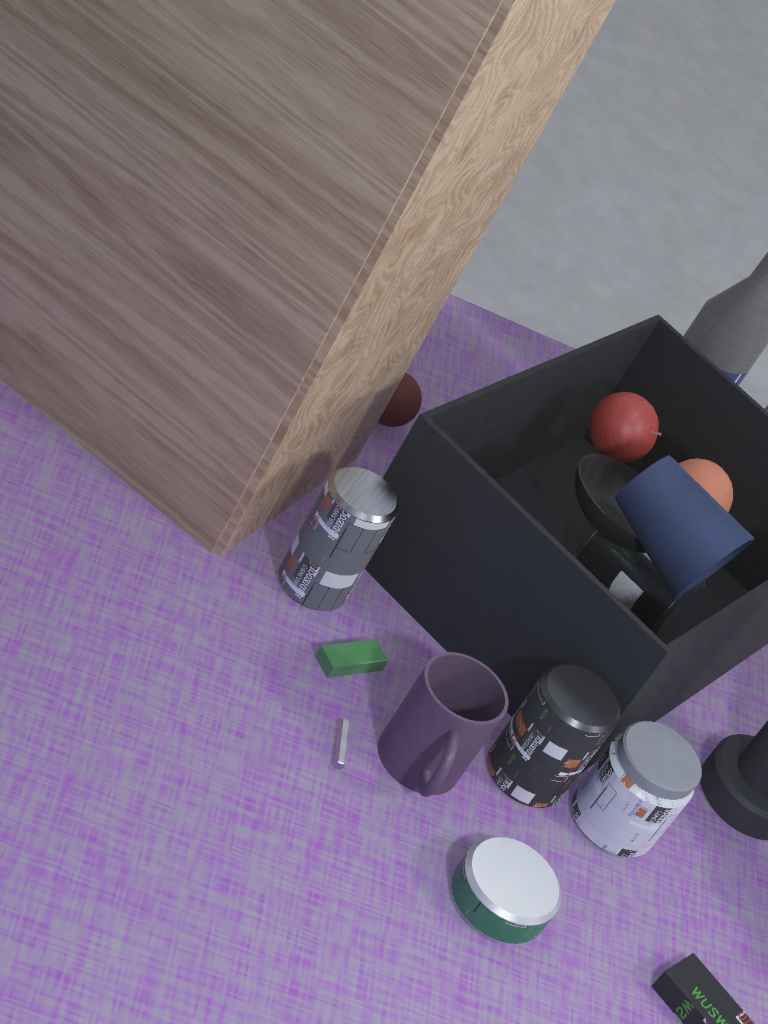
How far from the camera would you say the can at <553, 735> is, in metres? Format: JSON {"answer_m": 1.7}
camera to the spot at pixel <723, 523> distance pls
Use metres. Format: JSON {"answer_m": 1.9}
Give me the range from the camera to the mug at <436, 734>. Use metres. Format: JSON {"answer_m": 1.7}
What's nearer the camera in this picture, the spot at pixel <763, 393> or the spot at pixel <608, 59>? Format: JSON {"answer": "spot at pixel <763, 393>"}
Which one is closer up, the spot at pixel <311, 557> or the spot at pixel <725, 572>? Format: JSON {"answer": "spot at pixel <311, 557>"}
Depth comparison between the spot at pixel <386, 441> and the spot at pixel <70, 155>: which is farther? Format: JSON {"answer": "spot at pixel <386, 441>"}
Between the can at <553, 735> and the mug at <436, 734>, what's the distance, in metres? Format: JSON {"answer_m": 0.1}
